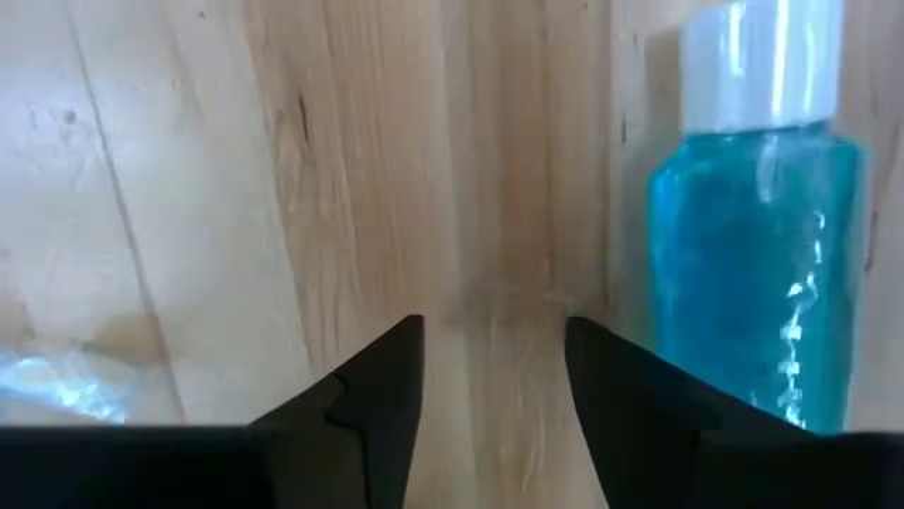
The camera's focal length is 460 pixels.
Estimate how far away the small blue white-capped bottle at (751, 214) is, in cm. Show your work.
True span ≈ 4.2 cm
Endpoints: (646, 212), (864, 217)
Span in the image = √((864 - 646)² + (217 - 212)²) = 218 px
Distance from the camera = focal length × true span / span in the image = 460 × 4.2 / 218 = 8.9 cm
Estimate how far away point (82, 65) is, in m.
0.110
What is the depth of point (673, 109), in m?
0.093
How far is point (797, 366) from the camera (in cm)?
9.0
